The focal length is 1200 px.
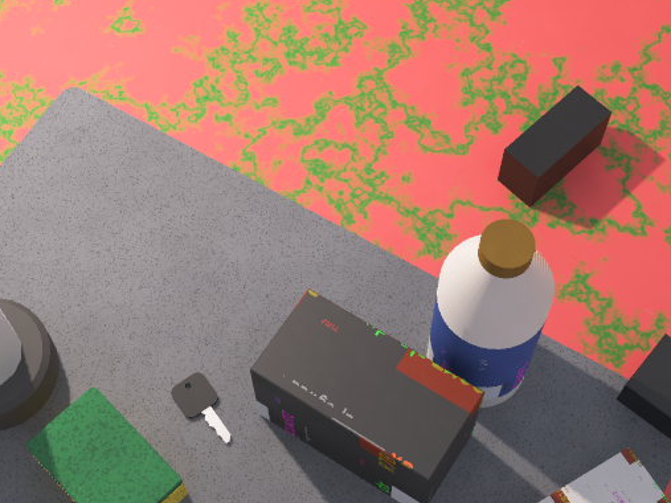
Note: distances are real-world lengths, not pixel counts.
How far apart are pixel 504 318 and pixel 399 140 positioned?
0.809ft

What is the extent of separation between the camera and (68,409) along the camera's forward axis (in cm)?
76.2

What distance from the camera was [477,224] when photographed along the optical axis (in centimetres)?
85.6

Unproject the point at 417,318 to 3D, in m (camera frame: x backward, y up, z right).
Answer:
(-0.823, -0.046, 0.056)

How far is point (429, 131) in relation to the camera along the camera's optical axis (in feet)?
2.923

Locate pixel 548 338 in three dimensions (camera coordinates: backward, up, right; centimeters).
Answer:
(-81.6, -5.9, 14.5)

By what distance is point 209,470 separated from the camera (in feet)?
2.549

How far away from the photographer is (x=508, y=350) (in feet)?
2.309

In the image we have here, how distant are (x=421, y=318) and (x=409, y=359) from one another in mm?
106

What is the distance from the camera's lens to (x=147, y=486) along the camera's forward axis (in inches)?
29.10

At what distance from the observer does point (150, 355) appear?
813 mm

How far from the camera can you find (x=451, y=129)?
0.892m

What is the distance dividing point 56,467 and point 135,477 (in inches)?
2.00

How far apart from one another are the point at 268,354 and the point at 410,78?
11.31 inches
